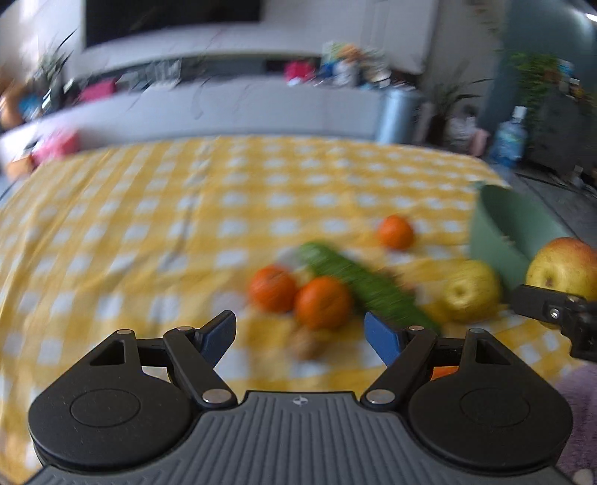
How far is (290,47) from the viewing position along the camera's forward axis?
4.798 feet

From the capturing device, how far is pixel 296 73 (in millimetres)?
1520

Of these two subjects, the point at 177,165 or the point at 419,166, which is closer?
the point at 177,165

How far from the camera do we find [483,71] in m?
1.619

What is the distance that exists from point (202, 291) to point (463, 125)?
2.268m

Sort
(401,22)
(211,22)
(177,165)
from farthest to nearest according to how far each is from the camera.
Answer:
(401,22) > (211,22) > (177,165)

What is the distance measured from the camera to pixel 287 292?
0.772 feet

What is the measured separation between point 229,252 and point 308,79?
1.648 metres

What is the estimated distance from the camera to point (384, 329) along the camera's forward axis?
0.377 feet

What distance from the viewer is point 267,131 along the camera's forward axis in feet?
5.297

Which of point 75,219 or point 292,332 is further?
point 75,219

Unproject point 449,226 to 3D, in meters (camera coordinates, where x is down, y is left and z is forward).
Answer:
(-0.034, -0.226, 0.378)

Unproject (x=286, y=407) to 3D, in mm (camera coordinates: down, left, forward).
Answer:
(36, 3, 57)

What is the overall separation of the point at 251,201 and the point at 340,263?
0.170m

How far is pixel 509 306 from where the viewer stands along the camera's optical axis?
26.8 centimetres

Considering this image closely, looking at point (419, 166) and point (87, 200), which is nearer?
point (87, 200)

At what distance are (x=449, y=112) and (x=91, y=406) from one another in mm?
2307

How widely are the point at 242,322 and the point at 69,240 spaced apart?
0.274 m

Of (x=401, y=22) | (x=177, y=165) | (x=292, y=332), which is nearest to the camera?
(x=292, y=332)

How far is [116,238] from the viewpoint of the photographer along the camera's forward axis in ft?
0.966

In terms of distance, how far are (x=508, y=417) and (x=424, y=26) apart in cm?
228.5

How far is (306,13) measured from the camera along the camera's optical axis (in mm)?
1298

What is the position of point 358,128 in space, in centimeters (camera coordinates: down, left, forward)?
(-79.0, -38.0, 168.0)
